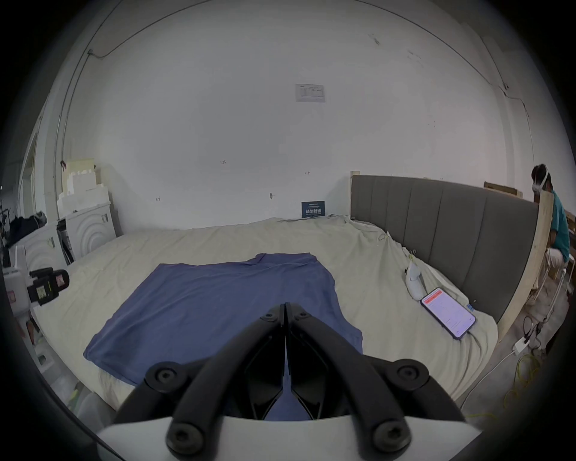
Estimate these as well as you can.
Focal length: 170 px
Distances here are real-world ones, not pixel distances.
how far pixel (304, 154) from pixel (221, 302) 108.8 centimetres or so.
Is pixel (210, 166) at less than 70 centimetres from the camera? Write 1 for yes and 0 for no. 0
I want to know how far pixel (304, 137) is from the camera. 111.2 centimetres, roughly.
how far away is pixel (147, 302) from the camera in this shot Roughly 37.8 centimetres from the viewpoint.
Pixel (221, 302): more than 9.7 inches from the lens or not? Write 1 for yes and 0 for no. 1
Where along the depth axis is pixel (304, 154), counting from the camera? That's 115.2 centimetres.
